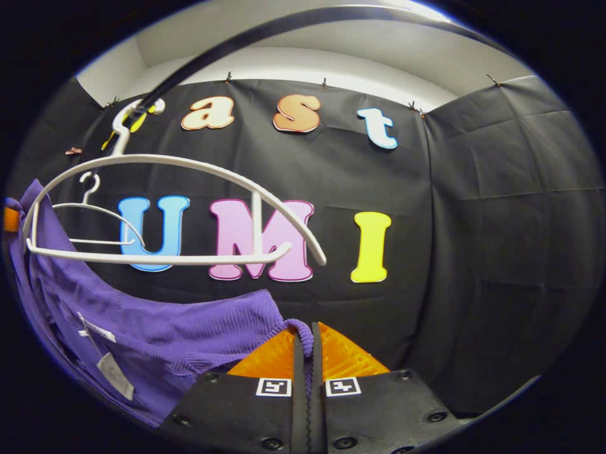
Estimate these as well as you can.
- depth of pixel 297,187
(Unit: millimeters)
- About 695 millimeters
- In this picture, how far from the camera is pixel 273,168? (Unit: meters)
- About 0.688 meters
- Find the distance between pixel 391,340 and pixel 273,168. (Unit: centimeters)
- About 95.2 centimeters
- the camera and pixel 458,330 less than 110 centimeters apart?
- Yes
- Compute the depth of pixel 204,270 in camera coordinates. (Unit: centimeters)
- About 61.1 centimeters
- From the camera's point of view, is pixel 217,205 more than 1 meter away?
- No
